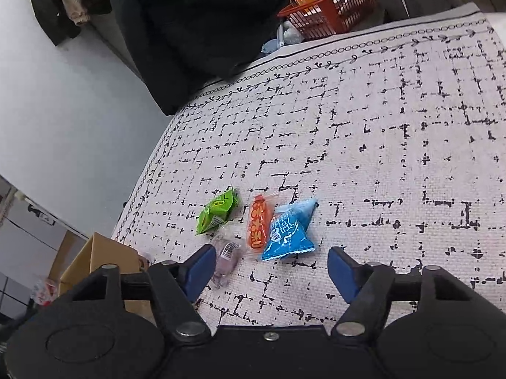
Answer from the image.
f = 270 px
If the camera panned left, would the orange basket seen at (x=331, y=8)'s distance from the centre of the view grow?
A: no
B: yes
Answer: B
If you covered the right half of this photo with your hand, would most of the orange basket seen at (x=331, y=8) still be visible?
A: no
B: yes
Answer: A
